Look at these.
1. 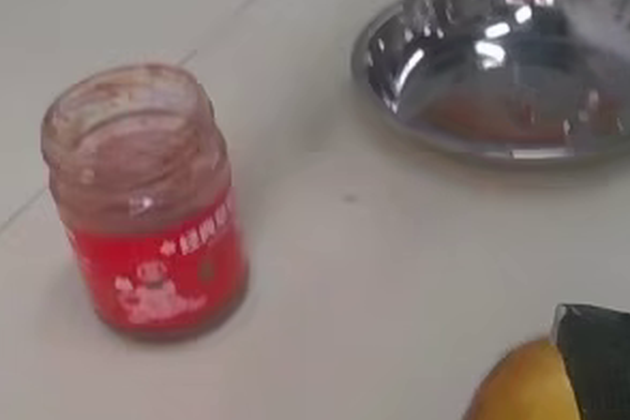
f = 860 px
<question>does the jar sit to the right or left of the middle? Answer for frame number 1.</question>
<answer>Left.</answer>
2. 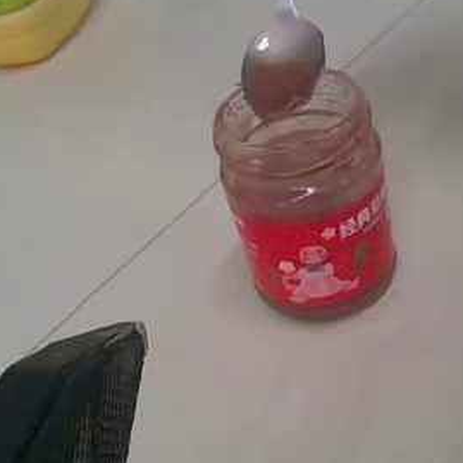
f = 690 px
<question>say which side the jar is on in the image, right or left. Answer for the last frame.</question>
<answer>Right.</answer>
